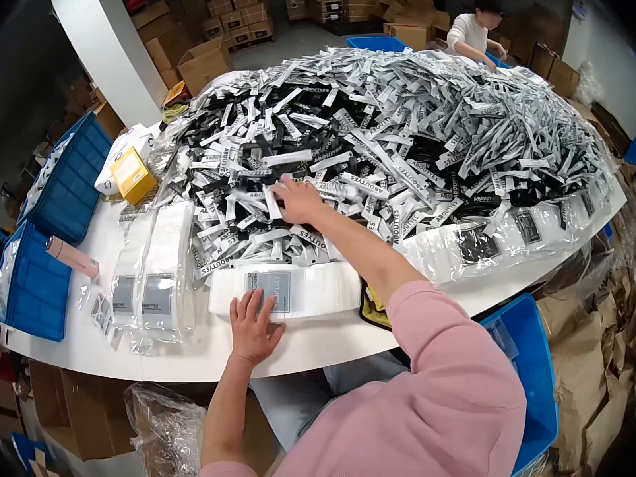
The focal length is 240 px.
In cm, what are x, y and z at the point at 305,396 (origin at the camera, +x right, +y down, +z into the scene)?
(-2.8, 42.0, 54.8)

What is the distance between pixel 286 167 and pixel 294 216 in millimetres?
169

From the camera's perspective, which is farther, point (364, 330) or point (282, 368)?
point (364, 330)

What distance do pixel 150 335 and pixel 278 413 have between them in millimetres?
370

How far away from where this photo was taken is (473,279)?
43.4 centimetres

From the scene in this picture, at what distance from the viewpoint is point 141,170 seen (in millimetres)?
619

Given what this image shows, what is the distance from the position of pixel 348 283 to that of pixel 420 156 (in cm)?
41.4

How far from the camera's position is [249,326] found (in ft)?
1.421

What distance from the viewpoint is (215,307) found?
0.483 metres

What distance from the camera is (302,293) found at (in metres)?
0.478

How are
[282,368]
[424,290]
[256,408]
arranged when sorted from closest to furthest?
[424,290]
[282,368]
[256,408]

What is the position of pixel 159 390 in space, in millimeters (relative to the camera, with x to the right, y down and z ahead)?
(-490, 478, 530)

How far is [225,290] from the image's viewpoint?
0.497 meters

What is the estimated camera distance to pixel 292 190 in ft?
1.758

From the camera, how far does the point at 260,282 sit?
1.639 feet

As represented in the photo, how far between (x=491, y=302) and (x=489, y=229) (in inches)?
6.55

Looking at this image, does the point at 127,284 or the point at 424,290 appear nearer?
the point at 424,290

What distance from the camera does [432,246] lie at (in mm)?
482

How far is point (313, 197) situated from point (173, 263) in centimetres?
35.2

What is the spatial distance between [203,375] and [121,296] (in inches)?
11.47

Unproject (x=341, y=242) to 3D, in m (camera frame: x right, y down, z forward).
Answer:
(0.040, 0.007, 0.407)

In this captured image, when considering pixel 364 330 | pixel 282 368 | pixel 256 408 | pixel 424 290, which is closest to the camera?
pixel 424 290
